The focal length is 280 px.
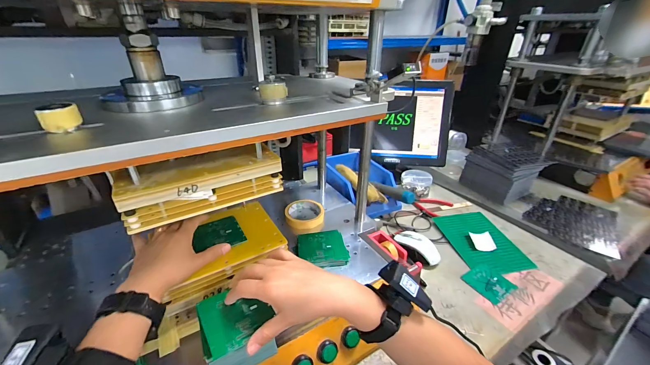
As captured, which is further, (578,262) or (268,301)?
(578,262)

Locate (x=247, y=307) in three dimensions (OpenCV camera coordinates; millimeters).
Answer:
(-101, 164, 361)

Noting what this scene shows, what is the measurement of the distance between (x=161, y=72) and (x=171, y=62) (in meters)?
1.62

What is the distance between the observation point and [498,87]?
1097mm

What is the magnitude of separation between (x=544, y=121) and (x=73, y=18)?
154.5 centimetres

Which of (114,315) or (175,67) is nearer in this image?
(114,315)

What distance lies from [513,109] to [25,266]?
1.72m

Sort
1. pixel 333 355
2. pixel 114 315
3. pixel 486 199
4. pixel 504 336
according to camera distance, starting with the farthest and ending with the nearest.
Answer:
pixel 486 199 > pixel 504 336 > pixel 333 355 > pixel 114 315

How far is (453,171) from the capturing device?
1.08 metres

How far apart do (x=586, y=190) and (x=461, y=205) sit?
463mm

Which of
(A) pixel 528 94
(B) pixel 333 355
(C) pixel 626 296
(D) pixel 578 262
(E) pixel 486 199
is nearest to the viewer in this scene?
(B) pixel 333 355

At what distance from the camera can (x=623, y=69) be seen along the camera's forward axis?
0.81 m

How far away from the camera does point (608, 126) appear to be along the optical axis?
3.435ft

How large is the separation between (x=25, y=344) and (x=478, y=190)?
1.05 meters

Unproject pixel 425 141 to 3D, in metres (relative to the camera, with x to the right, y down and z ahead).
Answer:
(0.348, -0.143, 0.954)

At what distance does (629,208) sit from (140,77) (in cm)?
140.0

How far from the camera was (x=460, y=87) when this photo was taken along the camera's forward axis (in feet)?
4.30

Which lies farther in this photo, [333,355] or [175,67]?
[175,67]

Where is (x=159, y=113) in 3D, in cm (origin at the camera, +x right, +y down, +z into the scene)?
(-24.1, -10.0, 40.0)

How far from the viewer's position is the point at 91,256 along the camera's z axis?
55.1 cm

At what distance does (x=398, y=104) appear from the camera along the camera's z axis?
0.94 meters

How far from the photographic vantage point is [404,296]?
329 millimetres

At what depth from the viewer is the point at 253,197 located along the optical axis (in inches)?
15.48
